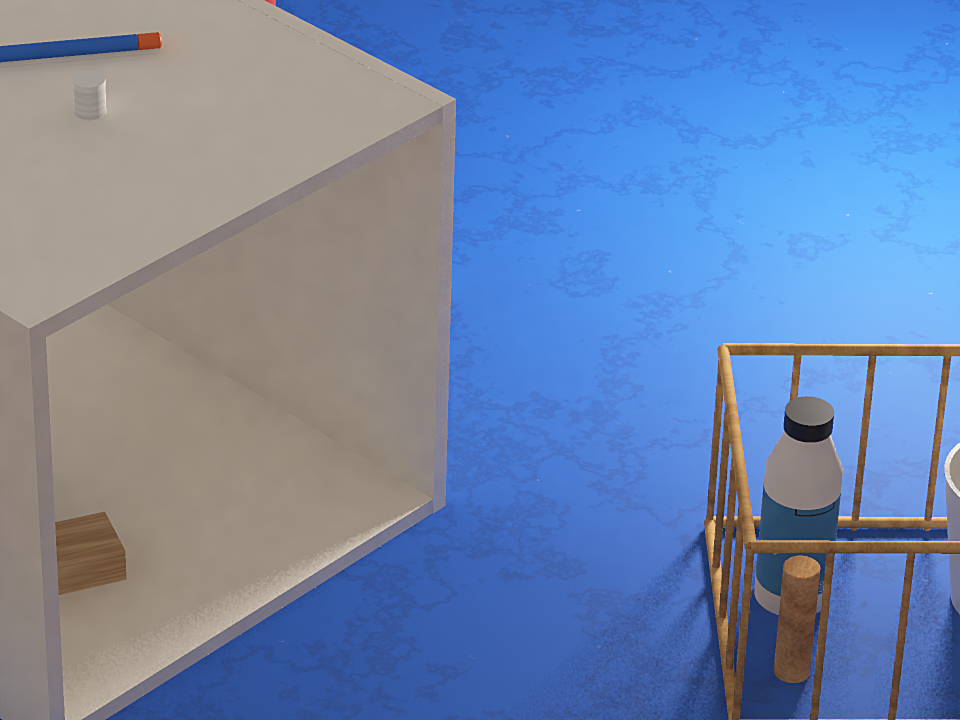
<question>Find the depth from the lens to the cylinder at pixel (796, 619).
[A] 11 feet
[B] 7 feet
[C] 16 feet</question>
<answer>B</answer>
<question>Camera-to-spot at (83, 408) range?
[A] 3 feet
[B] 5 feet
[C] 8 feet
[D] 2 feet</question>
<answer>C</answer>
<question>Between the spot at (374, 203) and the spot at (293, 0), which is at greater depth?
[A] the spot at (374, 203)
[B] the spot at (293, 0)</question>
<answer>B</answer>
